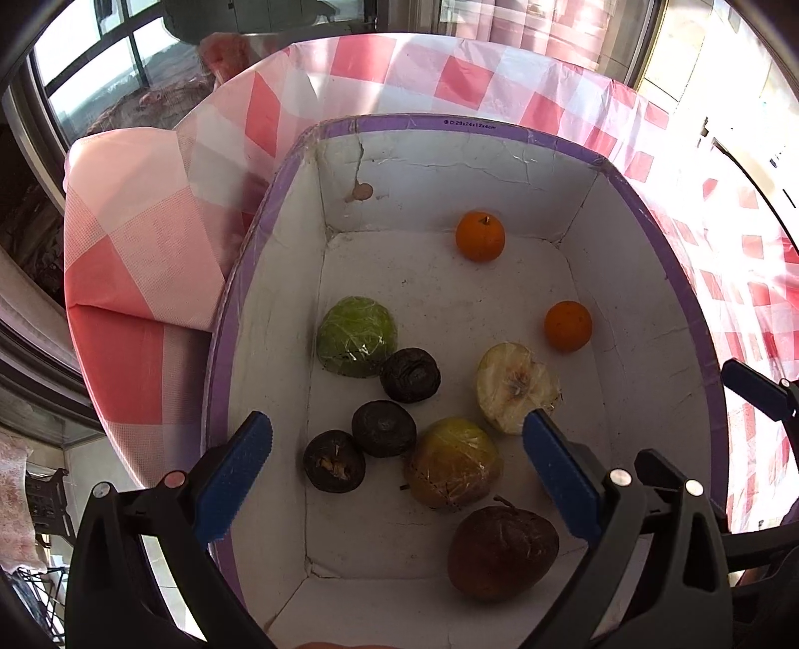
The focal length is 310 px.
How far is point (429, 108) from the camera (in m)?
0.271
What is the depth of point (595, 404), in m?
0.212
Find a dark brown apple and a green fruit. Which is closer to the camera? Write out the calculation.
Dark brown apple: pixel (503, 548), depth ~ 11.9 cm
Green fruit: pixel (356, 336), depth ~ 20.0 cm
Comparison: 11.9 < 20.0
Answer: dark brown apple
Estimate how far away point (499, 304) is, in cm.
25.0
